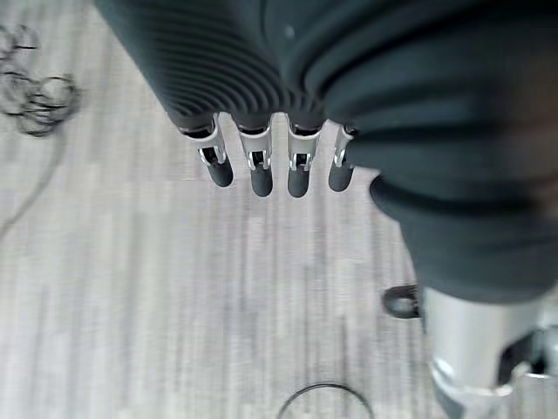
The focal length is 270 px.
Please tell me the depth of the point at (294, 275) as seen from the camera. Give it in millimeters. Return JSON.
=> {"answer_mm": 505}
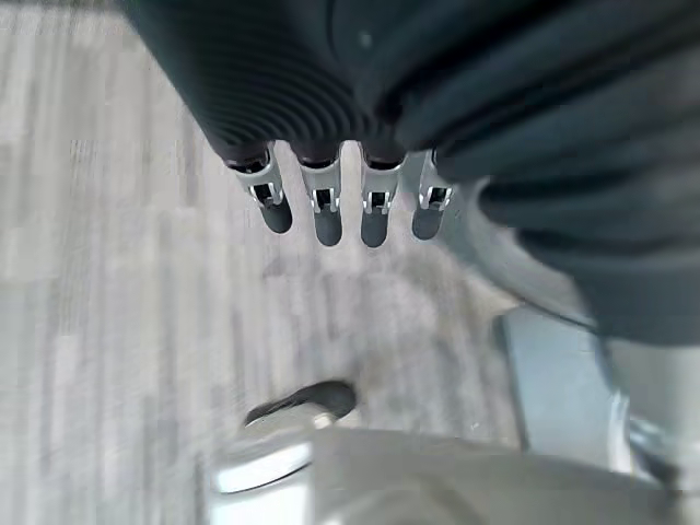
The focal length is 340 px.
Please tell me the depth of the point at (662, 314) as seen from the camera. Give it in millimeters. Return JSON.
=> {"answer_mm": 89}
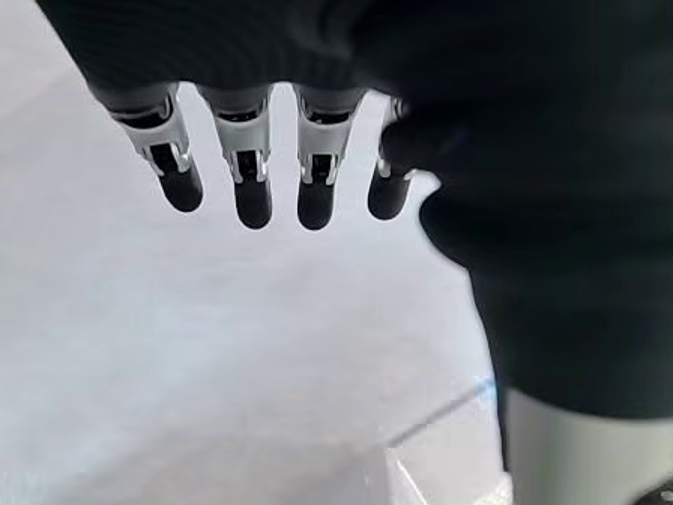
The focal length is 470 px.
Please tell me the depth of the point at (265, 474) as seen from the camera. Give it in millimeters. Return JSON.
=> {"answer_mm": 752}
